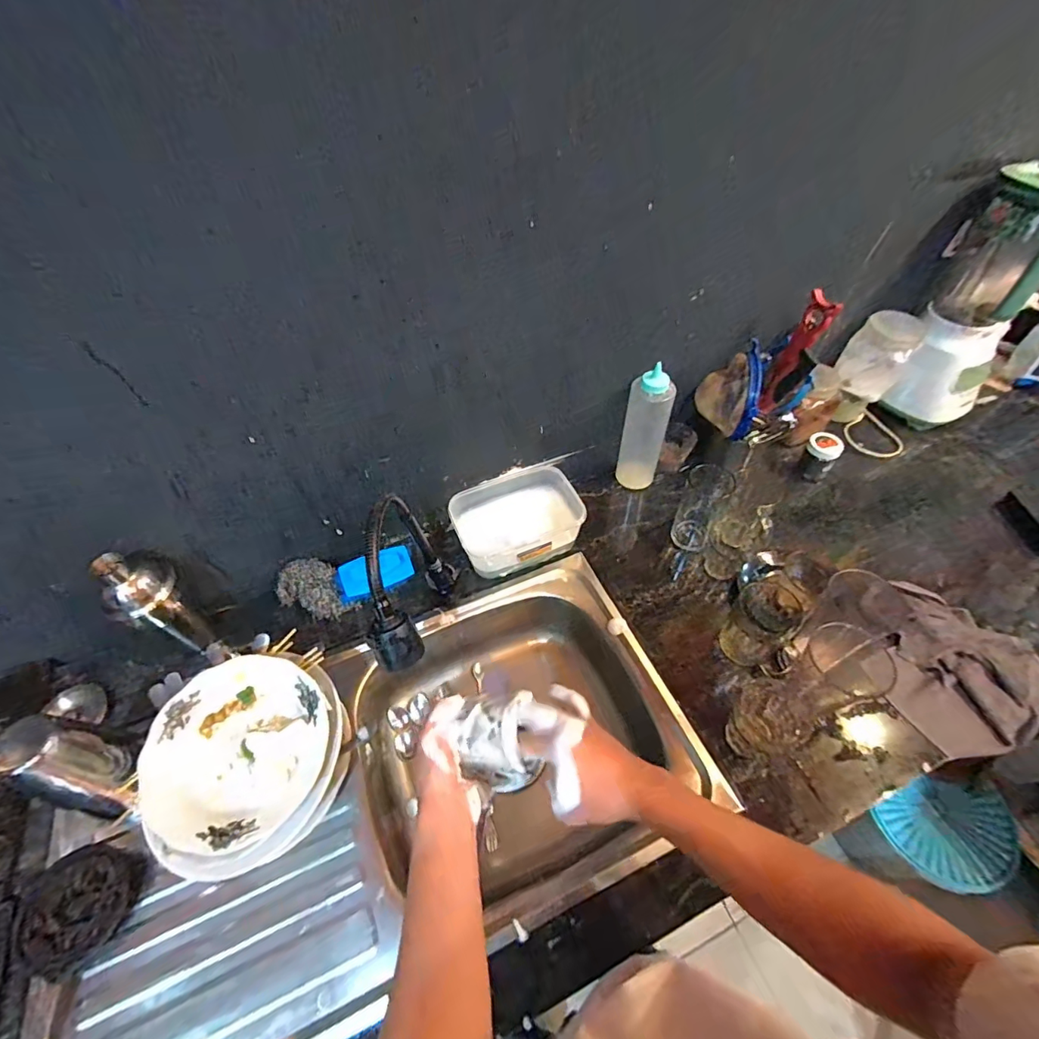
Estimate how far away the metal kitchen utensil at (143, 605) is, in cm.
64.7
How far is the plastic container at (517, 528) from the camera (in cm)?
78.2
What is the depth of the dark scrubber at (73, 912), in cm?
50.6
